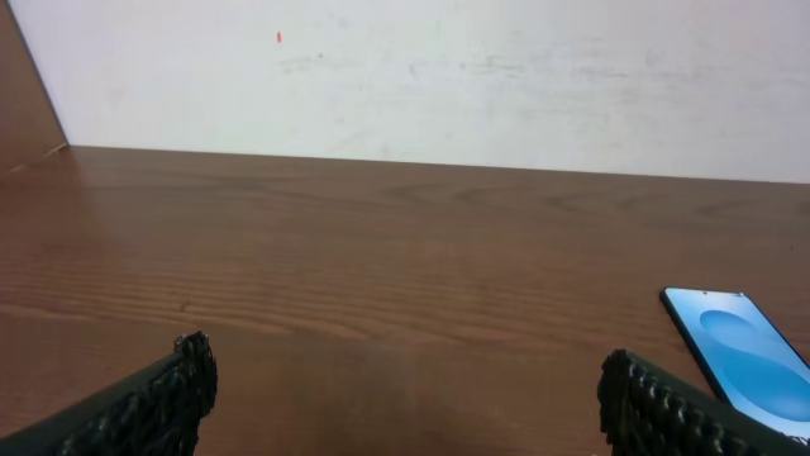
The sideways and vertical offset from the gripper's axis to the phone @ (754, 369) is 24.9 cm to the right and 14.6 cm down.
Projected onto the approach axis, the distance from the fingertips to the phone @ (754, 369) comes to 14.8 cm.
